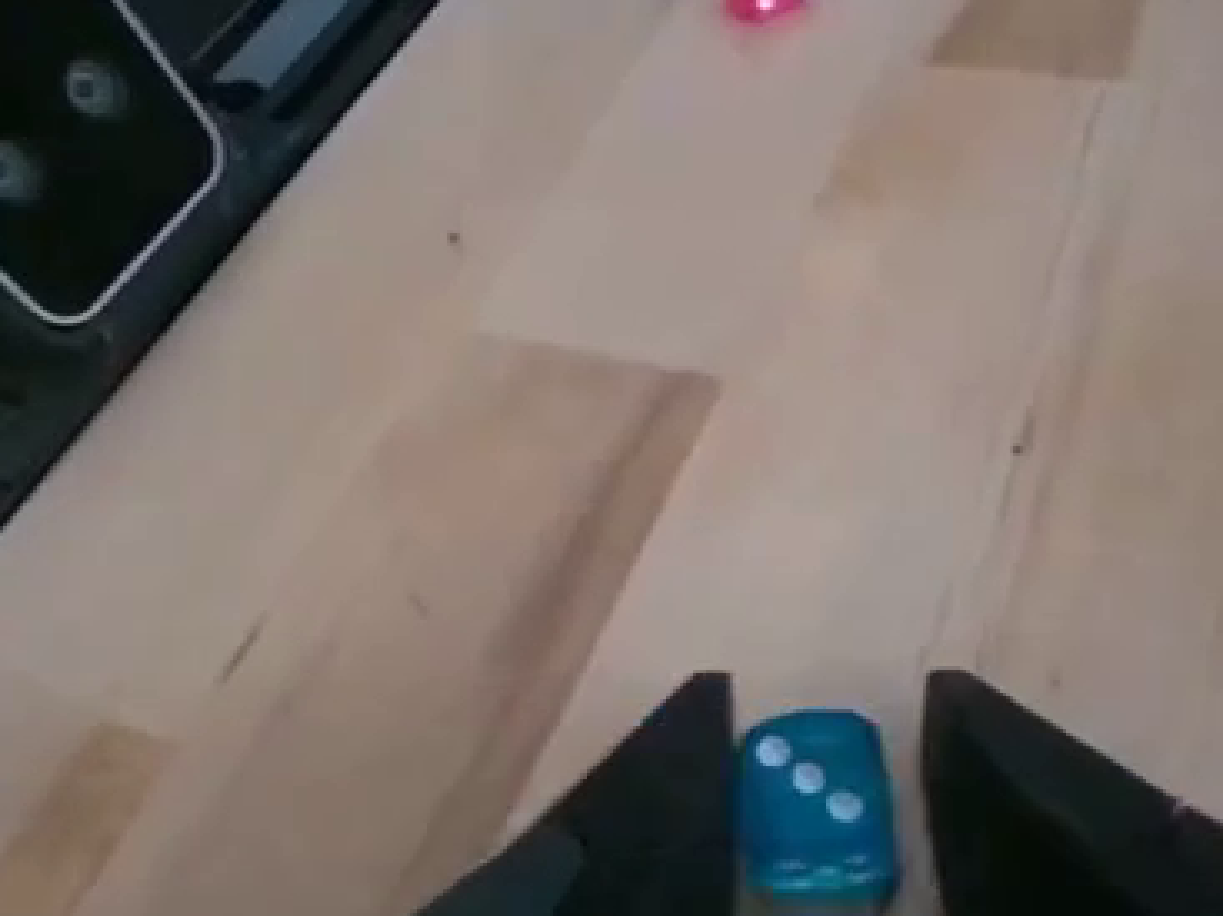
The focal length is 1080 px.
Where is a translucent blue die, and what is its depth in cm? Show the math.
Position in the image: (814, 811)
Endpoints: (818, 711), (818, 904)
Apparent size = 904 - 711 = 193 px
True size ~ 1.6 cm
Depth = focal length * true size / apparent size = 1080 * 1.6 / 193 = 9.0 cm
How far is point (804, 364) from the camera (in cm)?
12.5
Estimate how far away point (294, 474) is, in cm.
12.9
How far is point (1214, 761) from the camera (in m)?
0.09
